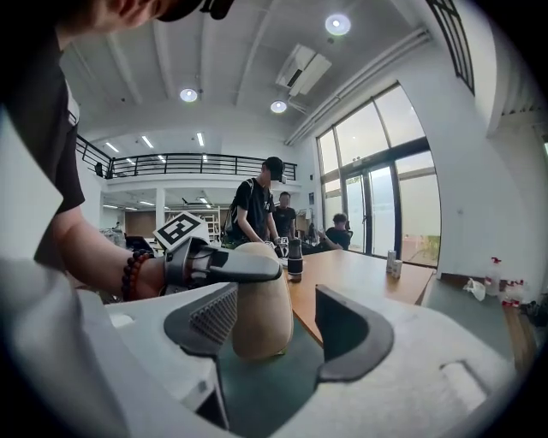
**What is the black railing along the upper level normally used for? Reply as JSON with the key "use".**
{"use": "keeping people from falling off the upper level"}

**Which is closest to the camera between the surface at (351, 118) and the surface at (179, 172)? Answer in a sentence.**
Of the surface at (351, 118) and the surface at (179, 172), the camera is closer to the surface at (351, 118).

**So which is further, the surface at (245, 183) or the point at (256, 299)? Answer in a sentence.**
Out of the surface at (245, 183) and the point at (256, 299), the one further from the camera is the surface at (245, 183).

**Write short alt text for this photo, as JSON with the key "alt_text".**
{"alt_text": "Fisheye view past dark gripper jaws of a tan rounded object, with several people around a wooden table in a bright, high-ceilinged room."}

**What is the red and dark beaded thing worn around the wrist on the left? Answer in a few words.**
A beaded bracelet

